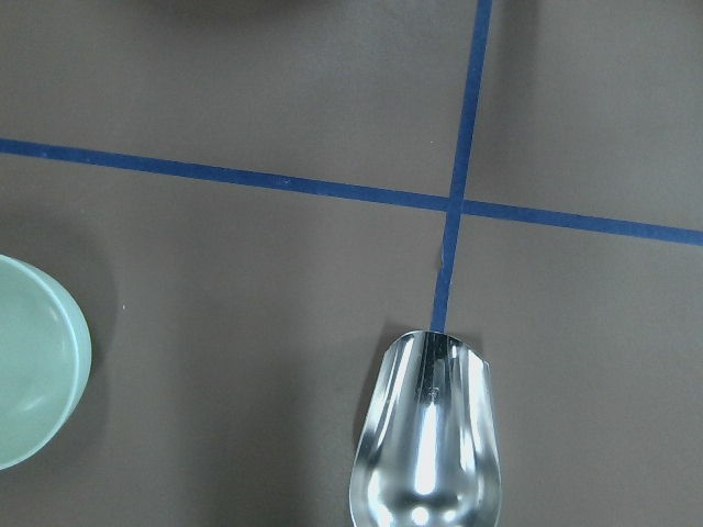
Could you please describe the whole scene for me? A shiny metal scoop-like object lies near the bottom of the view on a plain grey-brown surface marked with crossing blue lines. Part of a pale green, rounded item, which looks like a bowl or plate, shows at the left edge.
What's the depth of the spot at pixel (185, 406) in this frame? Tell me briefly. That's 36.0 cm.
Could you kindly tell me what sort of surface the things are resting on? They are on a flat, grey-brown surface with blue lines across it.
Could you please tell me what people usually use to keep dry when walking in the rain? An umbrella or a raincoat.
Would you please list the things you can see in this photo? I can see a shiny metal scoop-like object, part of a pale green rounded dish, and blue lines that cross.
